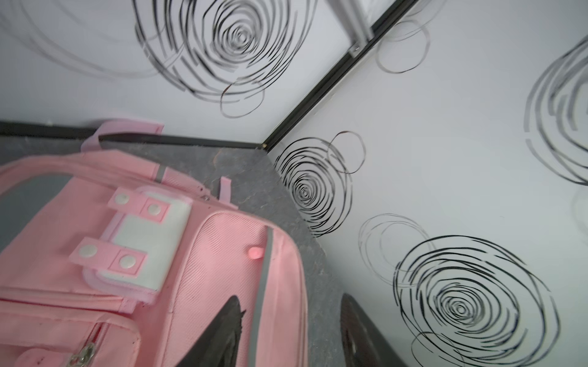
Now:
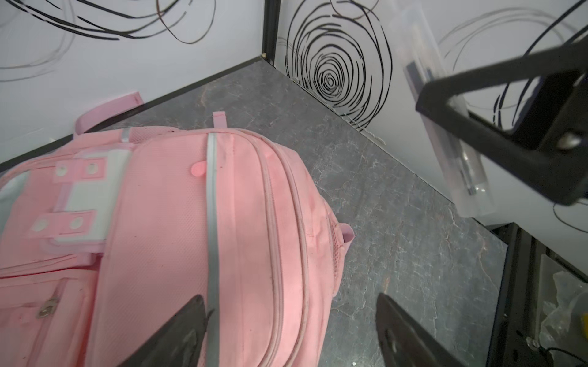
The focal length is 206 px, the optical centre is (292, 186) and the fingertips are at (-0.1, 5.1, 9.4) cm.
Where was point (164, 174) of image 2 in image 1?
[226, 243]
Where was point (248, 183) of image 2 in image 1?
[289, 280]
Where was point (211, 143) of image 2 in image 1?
[270, 236]
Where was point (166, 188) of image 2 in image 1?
[226, 257]
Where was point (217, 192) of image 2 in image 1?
[267, 279]
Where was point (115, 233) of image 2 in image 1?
[179, 290]
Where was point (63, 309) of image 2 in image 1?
[108, 362]
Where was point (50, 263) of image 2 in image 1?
[85, 299]
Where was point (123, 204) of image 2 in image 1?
[190, 262]
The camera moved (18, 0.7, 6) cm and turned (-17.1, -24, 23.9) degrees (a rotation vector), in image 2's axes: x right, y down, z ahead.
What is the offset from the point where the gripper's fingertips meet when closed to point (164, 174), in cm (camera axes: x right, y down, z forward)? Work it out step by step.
Match in image 1: (226, 243)
Lens distortion: small
Without the rotation = (226, 243) rotated by (17.1, 24, -23.9) degrees = (328, 183)
Parallax in x = 328 - 164 = 164 px
Pixels from centre = 328 - 292 = 36 px
Depth = (focal length * move right - pixels from centre * move ahead) / parallax = (206 * 18 - 36 * 6) / 164 = (3708 - 216) / 164 = 3492 / 164 = 21.3 cm
Right of the camera = (x - centre x) * depth / focal length = (164 - 292) * 21.3 / 206 = -13.2 cm
Down from the camera = (y - centre y) * depth / focal length = (174 - 186) * 21.3 / 206 = -1.2 cm
Offset = (right, down, depth) - fingertips = (-13.2, -1.2, 21.3) - (-0.1, 5.1, 9.4) = (-13.1, -6.3, 11.9) cm
If I closed now, would that point be between the fingertips? no
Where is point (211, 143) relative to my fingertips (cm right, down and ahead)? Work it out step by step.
Match in image 1: (270, 236)
Lens distortion: small
Without the rotation = (270, 236) rotated by (17.1, 24, -23.9) degrees = (366, 162)
Parallax in x = 366 - 211 = 155 px
Pixels from centre = 366 - 292 = 74 px
Depth = (focal length * move right - pixels from centre * move ahead) / parallax = (206 * 18 - 74 * 6) / 155 = (3708 - 444) / 155 = 3264 / 155 = 21.1 cm
Right of the camera ~ -8.3 cm
Down from the camera ~ -4.2 cm
Offset = (right, down, depth) - fingertips = (-8.3, -4.2, 21.1) - (-0.1, 5.1, 9.4) = (-8.2, -9.3, 11.7) cm
If I closed now, would that point be between the fingertips? no
